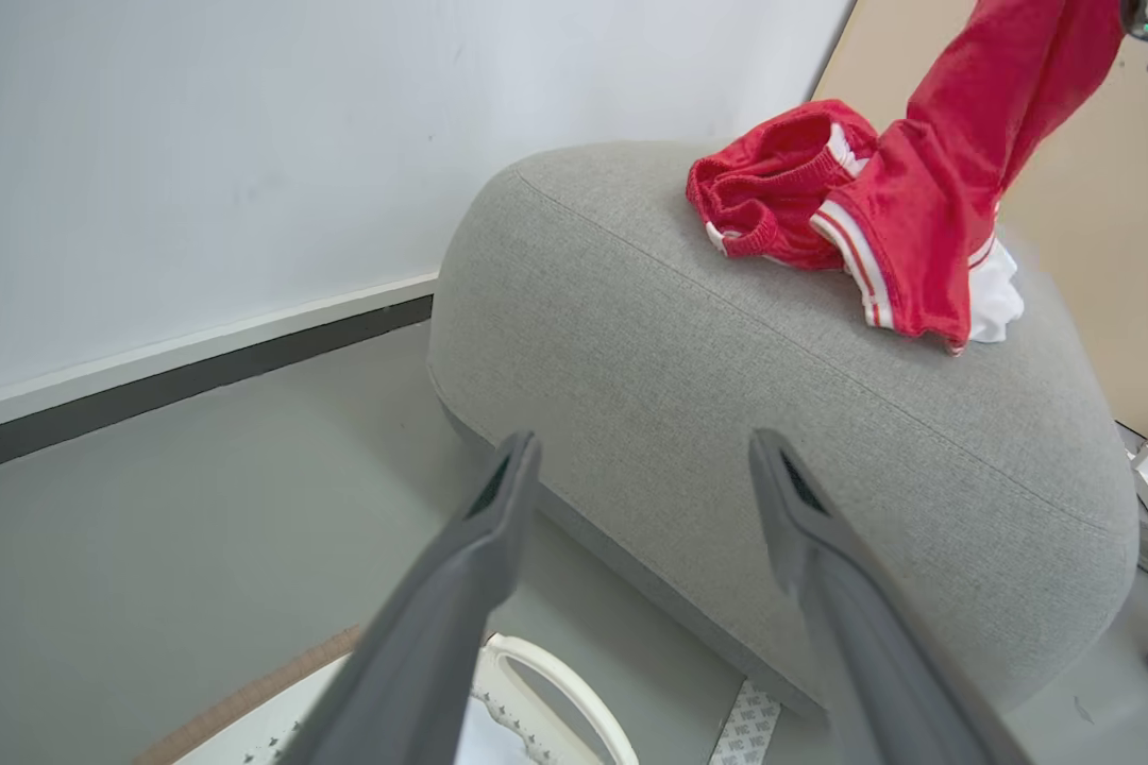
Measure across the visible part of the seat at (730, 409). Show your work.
Physical size ≈ 53.5 cm
Opposite edges: (433, 299), (1137, 560)
Size in pixels = √((1137 - 433)² + (560 - 299)²) = 751 px
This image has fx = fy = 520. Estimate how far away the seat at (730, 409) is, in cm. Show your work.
Distance from the camera = focal length · physical size / size in pixels = 520 · 53.5 / 751 = 37.0 cm
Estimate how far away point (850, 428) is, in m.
0.318
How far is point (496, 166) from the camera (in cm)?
70.1
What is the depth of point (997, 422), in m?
0.314
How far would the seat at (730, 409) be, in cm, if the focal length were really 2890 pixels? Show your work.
Distance from the camera = focal length · physical size / size in pixels = 2890 · 53.5 / 751 = 205.9 cm
